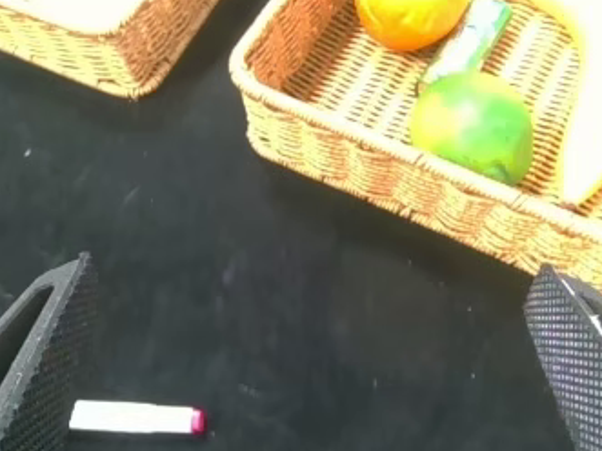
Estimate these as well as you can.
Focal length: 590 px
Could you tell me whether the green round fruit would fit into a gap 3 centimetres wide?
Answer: Nope.
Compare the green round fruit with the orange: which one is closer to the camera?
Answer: The green round fruit.
